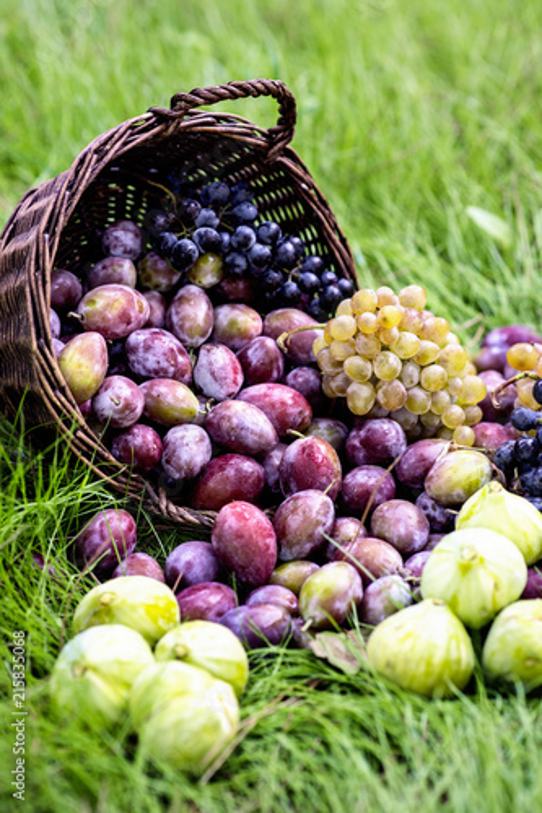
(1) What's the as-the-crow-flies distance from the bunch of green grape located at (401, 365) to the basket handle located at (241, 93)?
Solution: 167 millimetres
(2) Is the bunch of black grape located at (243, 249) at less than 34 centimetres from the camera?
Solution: No
